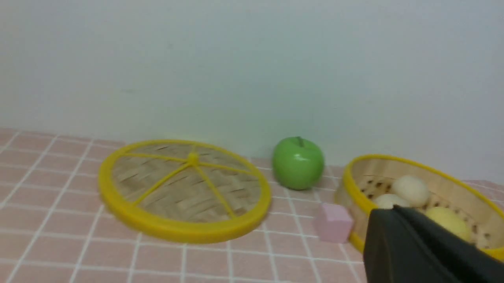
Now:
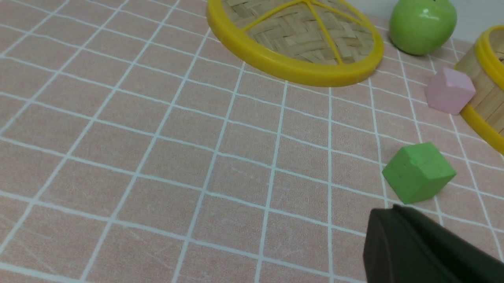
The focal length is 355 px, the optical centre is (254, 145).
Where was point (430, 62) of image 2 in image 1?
[314, 193]
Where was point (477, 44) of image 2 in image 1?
[343, 179]
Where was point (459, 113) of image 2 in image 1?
[347, 240]
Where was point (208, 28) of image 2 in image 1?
[101, 205]
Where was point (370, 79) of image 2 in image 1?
[264, 223]
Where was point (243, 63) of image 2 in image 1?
[139, 234]
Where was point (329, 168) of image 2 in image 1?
out of view
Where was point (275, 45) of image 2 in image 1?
[169, 212]
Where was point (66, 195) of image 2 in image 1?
out of view
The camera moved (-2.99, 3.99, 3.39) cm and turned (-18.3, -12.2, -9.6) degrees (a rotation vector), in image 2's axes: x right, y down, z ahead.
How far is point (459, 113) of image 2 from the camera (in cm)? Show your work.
Match in image 1: (347, 240)
Lens distortion: small
Corrected for the turn = (347, 240) rotated by (18.3, 12.2, 9.6) degrees = (419, 148)
Parallax in x = 419 − 459 = -40 px
Pixels from centre = 419 − 254 = 165 px
Depth = (focal length × move right − pixels from centre × move ahead) / parallax = (355 × (-2.99) − 165 × 3.39) / (-40) = (-1061.45 − 559.35) / (-40) = -1620.8 / (-40) = 40.5 cm
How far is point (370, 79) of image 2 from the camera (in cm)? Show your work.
Match in image 1: (264, 223)
Lens distortion: small
Corrected for the turn = (264, 223) rotated by (18.3, 12.2, 9.6) degrees = (337, 116)
Parallax in y = 116 − 79 = 37 px
Pixels from centre = 116 − 145 = -29 px
Depth = (focal length × move down − pixels from centre × move ahead) / parallax = (355 × 3.99 − (-29) × 3.39) / 37 = (1416.45 − (-98.31)) / 37 = 1514.76 / 37 = 40.9 cm
